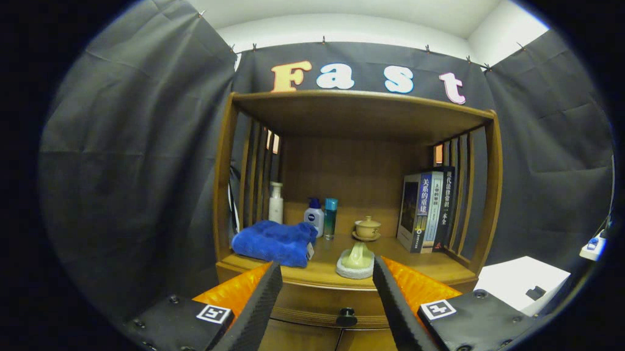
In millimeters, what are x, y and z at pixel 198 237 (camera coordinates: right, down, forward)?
(-651, 393, 950)

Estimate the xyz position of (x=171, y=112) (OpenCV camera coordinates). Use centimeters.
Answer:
(-72.1, -37.3, 77.6)

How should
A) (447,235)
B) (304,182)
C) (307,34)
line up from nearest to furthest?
(447,235) < (304,182) < (307,34)

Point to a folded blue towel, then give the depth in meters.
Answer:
(273, 242), 0.390 meters

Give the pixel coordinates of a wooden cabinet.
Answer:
[352,199]

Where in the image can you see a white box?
(520, 281)

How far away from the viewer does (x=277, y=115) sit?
470mm

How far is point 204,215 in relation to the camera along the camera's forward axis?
100.2 cm

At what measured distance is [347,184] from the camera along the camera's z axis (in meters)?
0.680

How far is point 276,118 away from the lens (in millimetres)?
502

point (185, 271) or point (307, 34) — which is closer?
point (185, 271)

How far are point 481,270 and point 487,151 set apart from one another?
0.296m

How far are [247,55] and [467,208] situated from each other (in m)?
2.005

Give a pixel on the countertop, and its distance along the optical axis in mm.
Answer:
[420,263], 386 mm

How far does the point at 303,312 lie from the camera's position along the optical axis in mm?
311

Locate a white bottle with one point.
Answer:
[276, 202]

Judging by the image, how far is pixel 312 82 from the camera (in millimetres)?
1350

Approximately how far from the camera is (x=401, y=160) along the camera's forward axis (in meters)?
0.655

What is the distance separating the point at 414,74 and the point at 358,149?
1122 millimetres

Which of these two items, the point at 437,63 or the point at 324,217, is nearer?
the point at 324,217

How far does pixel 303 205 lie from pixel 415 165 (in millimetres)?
433

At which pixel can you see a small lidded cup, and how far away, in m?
[367, 227], 0.567 m

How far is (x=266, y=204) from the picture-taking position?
600mm
